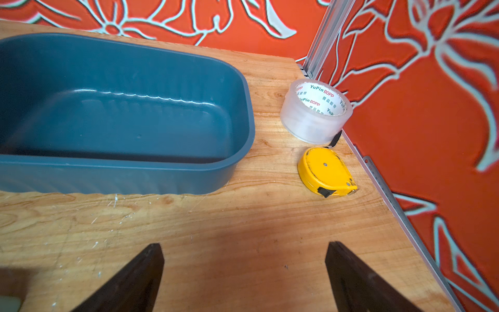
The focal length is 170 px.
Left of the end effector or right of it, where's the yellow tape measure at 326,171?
right

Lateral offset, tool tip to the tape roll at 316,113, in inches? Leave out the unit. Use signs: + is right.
3.8

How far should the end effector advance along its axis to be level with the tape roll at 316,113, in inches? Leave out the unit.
6.7

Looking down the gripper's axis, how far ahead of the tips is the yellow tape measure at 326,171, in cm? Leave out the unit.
11.5

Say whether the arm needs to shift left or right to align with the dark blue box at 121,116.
left

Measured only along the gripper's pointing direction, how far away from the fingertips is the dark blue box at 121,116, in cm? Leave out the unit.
15.0

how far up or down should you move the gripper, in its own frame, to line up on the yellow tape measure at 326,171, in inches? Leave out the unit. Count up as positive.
-1.0

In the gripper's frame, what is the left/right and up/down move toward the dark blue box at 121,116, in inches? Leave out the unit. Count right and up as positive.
(-6.1, 1.1)

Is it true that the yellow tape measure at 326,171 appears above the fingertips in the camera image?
yes

